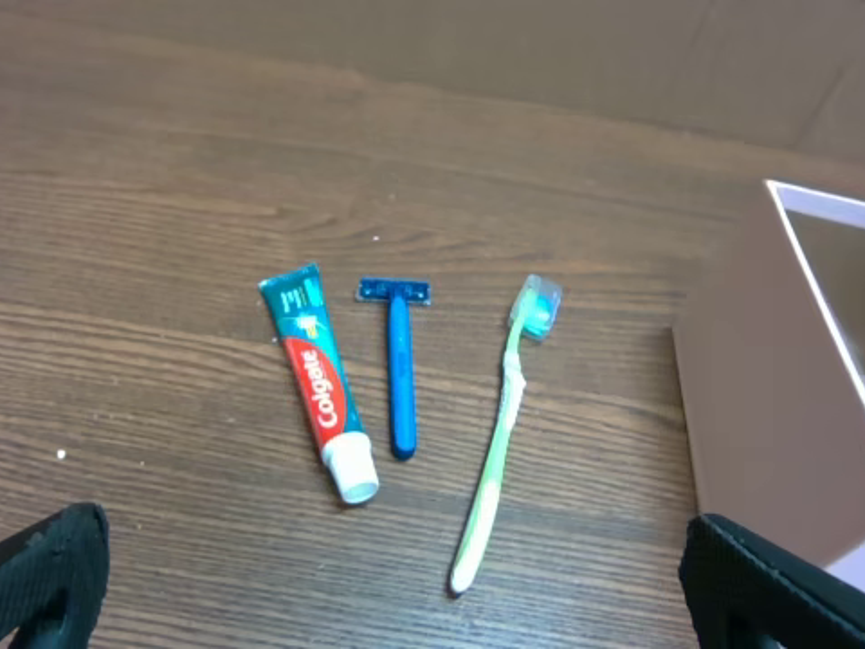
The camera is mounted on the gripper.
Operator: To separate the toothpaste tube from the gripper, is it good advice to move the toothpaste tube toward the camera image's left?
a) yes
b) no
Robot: a) yes
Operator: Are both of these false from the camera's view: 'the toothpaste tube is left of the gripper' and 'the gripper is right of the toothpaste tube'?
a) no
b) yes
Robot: a) no
